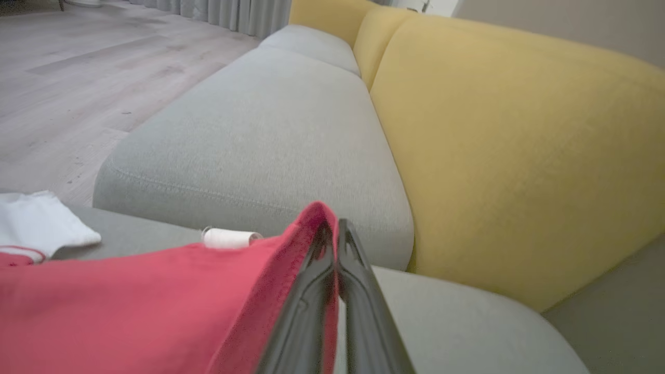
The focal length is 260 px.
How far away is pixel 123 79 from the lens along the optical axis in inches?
50.10

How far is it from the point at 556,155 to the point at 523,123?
63 millimetres

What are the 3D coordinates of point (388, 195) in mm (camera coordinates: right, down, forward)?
(108, -26, 500)

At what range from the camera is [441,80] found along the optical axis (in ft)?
1.911

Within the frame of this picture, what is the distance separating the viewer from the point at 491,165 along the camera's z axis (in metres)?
0.382

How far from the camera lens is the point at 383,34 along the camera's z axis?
1220mm

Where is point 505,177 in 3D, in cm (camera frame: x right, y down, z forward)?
(24.5, -4.3, 36.0)

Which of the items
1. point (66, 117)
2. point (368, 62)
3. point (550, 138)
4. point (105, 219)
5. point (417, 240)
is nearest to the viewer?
point (105, 219)

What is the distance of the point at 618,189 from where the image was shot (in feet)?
1.022

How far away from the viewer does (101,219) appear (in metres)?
0.270

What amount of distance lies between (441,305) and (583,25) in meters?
0.797

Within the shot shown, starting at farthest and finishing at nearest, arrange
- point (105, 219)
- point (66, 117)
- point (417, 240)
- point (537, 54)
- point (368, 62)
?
point (368, 62)
point (66, 117)
point (417, 240)
point (537, 54)
point (105, 219)

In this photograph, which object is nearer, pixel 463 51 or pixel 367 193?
pixel 367 193

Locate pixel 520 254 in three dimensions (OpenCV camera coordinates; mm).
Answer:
(287, 71, 387)

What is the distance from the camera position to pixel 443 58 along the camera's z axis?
0.613 meters

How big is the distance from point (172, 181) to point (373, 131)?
0.517 meters

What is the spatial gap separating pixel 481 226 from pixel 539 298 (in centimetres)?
19.5

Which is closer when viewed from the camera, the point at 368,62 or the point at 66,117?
the point at 66,117

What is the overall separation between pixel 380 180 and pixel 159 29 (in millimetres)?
2625

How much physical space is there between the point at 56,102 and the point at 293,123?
113.6cm

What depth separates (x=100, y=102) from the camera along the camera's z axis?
1.060m

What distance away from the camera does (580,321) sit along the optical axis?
475mm

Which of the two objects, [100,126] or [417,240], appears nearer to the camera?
[417,240]
